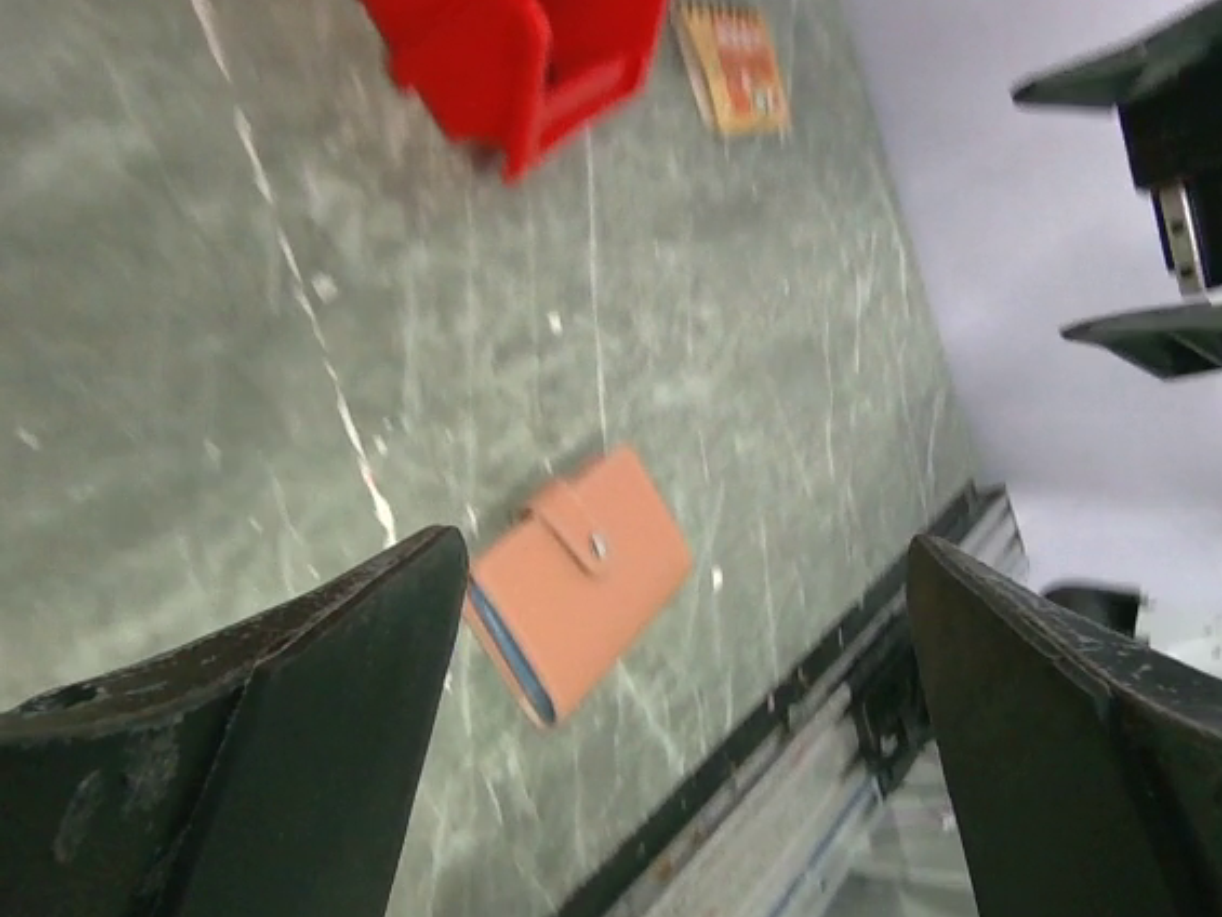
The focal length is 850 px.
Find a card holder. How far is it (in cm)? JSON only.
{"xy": [565, 591], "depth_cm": 33.8}
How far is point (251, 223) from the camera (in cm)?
28.6
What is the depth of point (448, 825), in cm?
30.3
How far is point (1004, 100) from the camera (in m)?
0.742
